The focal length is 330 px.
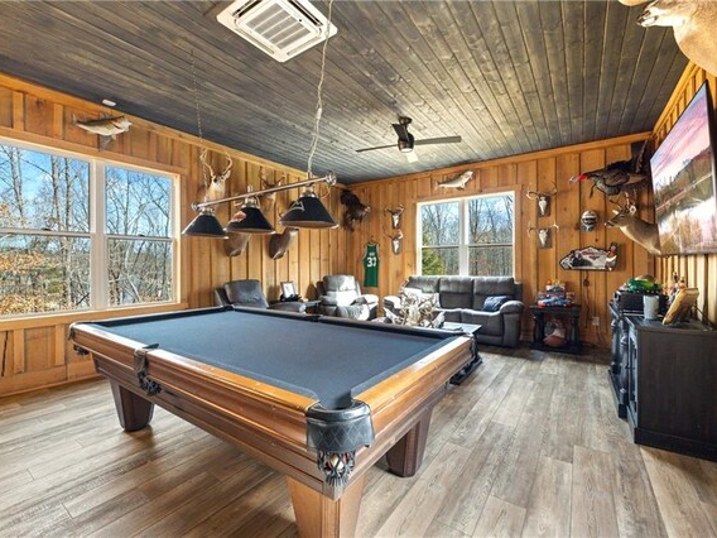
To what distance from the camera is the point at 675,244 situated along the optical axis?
2.87 metres

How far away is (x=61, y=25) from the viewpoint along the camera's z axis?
2.22m

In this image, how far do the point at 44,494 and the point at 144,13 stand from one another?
288 centimetres

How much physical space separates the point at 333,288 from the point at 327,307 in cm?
72

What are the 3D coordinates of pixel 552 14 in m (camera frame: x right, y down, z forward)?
(1.25, -1.65, 2.22)

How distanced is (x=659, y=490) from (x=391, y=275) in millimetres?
4991

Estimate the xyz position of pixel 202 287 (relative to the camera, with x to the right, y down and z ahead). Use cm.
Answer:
(-214, 25, 452)

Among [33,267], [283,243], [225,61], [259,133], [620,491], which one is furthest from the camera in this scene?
[283,243]

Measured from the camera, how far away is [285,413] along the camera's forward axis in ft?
3.43

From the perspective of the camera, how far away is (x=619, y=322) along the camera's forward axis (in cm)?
309

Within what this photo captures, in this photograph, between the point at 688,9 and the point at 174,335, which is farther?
the point at 174,335

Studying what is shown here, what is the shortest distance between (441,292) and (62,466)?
4997mm

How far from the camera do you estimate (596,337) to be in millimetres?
4827

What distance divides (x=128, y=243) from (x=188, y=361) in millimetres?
3225

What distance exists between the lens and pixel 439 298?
5.69m

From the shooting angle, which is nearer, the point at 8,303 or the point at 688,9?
the point at 688,9

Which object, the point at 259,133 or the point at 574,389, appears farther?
the point at 259,133

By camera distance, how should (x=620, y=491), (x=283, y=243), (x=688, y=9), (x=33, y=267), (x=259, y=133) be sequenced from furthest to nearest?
(x=283, y=243), (x=259, y=133), (x=33, y=267), (x=620, y=491), (x=688, y=9)

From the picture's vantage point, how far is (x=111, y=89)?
10.1 ft

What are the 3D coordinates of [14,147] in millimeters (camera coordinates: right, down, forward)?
(-3270, -1157, 3069)

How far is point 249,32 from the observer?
7.23ft

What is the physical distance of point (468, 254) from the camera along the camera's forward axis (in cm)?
593

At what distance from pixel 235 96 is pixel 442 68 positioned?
194 centimetres
